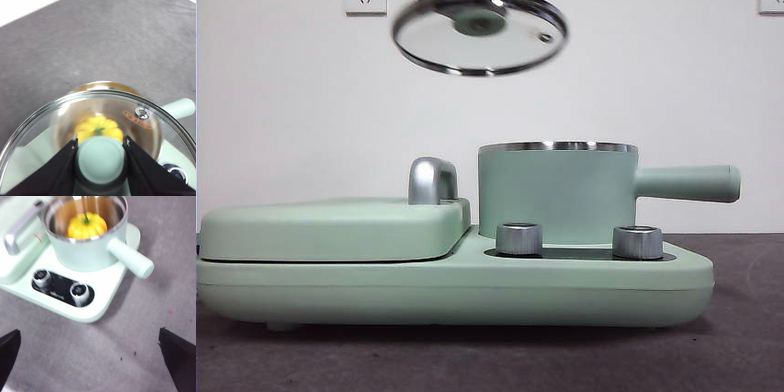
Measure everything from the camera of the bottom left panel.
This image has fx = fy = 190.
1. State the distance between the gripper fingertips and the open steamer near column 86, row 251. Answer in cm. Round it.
about 23cm
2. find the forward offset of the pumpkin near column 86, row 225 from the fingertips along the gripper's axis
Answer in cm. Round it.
about 28cm
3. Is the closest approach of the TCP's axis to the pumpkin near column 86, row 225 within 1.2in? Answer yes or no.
no
